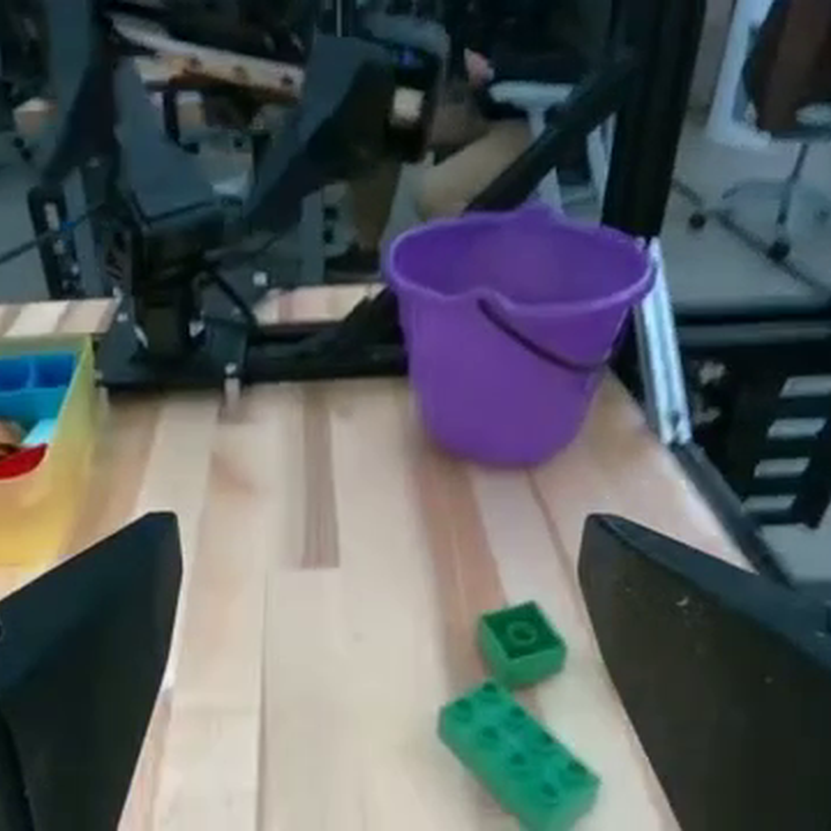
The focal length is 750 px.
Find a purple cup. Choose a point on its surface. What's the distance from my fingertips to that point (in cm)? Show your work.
Where the fingertips would meet: pixel (390, 553), depth ≈ 11.0 cm
Purple cup: pixel (522, 326), depth ≈ 41.2 cm
Ahead = object depth - fingertip depth = 41.2 - 11.0 = 30.2 cm
Right of the fingertips ≈ 10.1 cm
Down from the fingertips ≈ -7.2 cm
Distance = sqrt(ahead^2 + right^2 + down^2) = sqrt(30.2^2 + 10.1^2 + (-7.2)^2) = 32.6 cm
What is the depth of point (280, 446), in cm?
54.8
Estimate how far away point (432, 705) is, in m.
0.36
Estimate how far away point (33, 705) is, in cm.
6.3
